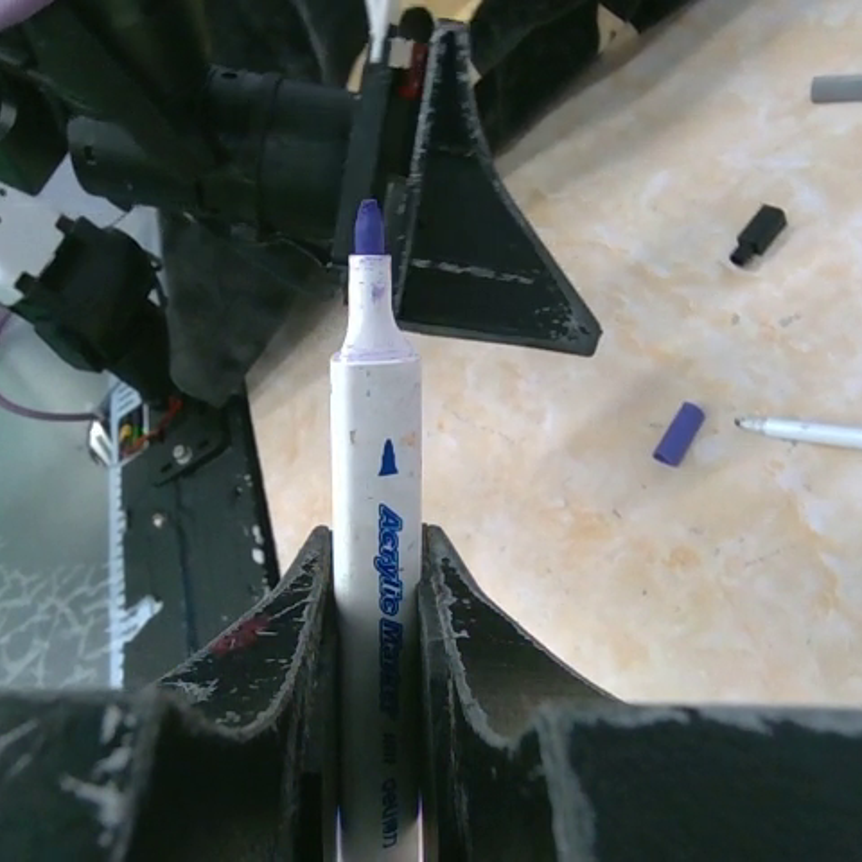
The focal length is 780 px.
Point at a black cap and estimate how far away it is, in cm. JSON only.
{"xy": [760, 234], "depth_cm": 39.7}
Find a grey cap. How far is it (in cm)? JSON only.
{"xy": [844, 87], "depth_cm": 41.4}
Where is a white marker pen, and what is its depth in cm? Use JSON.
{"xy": [376, 451], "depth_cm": 10.4}
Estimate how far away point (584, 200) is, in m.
0.49
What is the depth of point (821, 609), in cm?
30.9
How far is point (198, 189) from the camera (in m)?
0.29
